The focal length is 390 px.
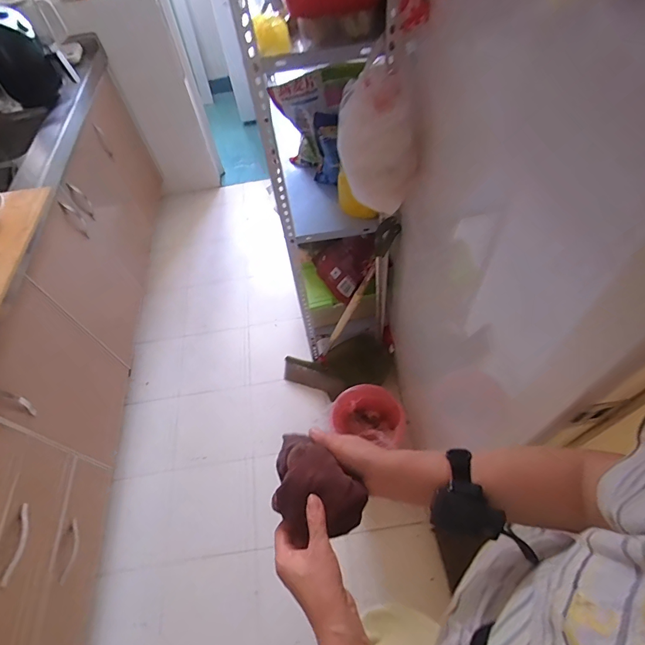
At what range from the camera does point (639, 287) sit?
498 mm

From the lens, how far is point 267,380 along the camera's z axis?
177.6 centimetres

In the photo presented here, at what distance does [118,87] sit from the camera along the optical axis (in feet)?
7.07

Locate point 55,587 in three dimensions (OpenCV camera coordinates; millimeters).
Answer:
(-725, 720, 1069)

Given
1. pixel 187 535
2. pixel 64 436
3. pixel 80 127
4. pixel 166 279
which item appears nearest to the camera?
pixel 64 436

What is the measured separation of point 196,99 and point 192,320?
55.48 inches

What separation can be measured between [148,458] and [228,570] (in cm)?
52.3

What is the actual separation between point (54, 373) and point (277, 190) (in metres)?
0.92

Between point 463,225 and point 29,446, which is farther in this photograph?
point 463,225

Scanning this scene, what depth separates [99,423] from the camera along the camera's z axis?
4.496ft

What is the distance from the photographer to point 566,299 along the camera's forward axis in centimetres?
129.2

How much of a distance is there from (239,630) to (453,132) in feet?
5.43

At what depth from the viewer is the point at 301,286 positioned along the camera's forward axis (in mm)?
1369

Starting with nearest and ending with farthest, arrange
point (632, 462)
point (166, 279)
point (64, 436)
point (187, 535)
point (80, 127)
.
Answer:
point (632, 462) → point (64, 436) → point (187, 535) → point (80, 127) → point (166, 279)

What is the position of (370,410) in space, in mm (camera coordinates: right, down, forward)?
(176, 319, 1430)

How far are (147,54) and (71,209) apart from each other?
1209mm

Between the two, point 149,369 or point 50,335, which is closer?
point 50,335

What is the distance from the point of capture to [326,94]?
1201mm

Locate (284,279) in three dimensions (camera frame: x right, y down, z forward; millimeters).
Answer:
(-201, -229, 2088)

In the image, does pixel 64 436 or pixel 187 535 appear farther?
pixel 187 535

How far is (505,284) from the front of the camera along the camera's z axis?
4.586 ft

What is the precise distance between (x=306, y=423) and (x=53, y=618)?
0.92m

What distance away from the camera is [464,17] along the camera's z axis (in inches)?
29.62
